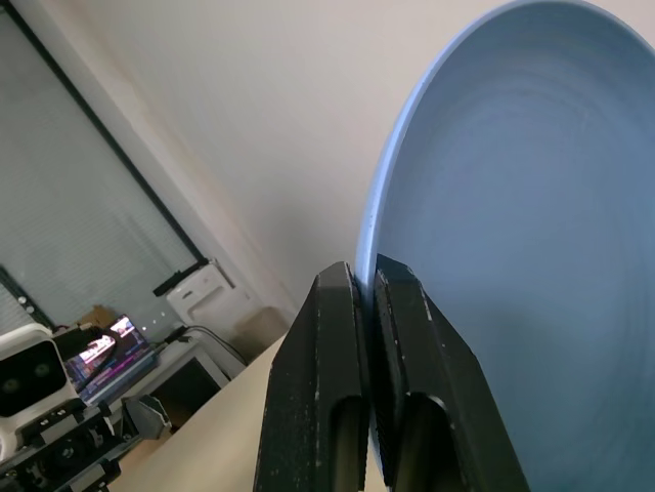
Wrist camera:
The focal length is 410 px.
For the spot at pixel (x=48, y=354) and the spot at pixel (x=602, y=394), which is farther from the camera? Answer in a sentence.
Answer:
Of the two, the spot at pixel (x=48, y=354) and the spot at pixel (x=602, y=394), the farther is the spot at pixel (x=48, y=354).
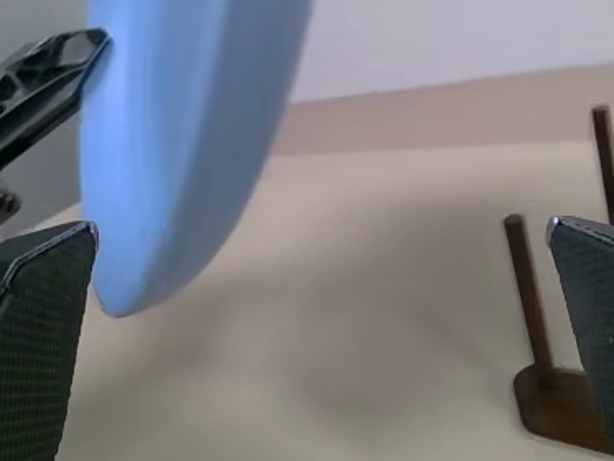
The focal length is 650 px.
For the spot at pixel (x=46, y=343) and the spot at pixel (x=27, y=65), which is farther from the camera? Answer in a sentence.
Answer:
Of the two, the spot at pixel (x=46, y=343) and the spot at pixel (x=27, y=65), the farther is the spot at pixel (x=27, y=65).
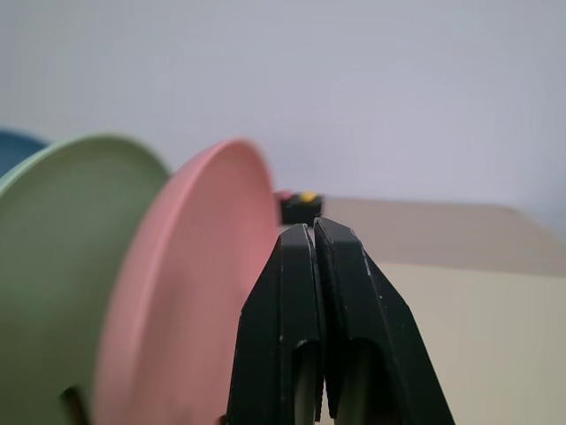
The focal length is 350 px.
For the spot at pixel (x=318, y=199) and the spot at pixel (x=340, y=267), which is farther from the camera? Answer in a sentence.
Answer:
Of the two, the spot at pixel (x=318, y=199) and the spot at pixel (x=340, y=267), the farther is the spot at pixel (x=318, y=199).
